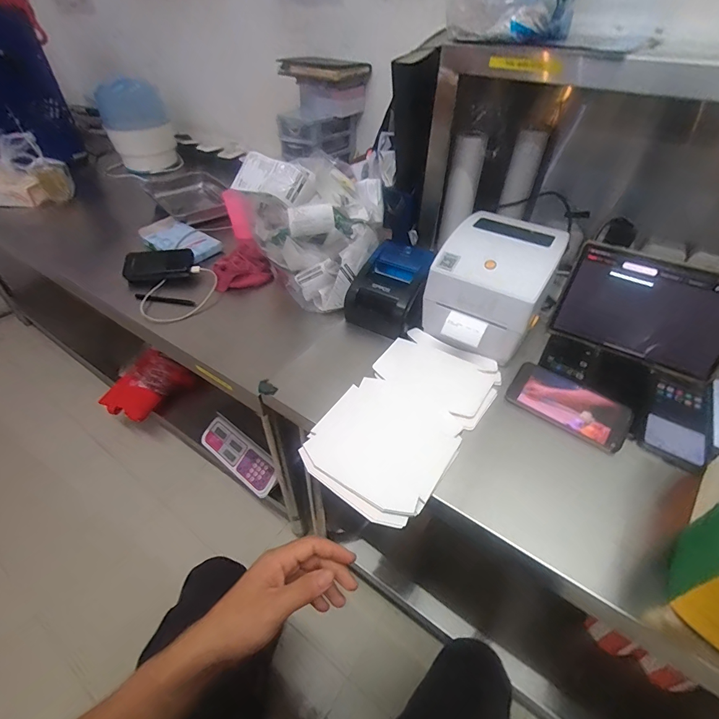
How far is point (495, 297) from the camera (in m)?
0.564
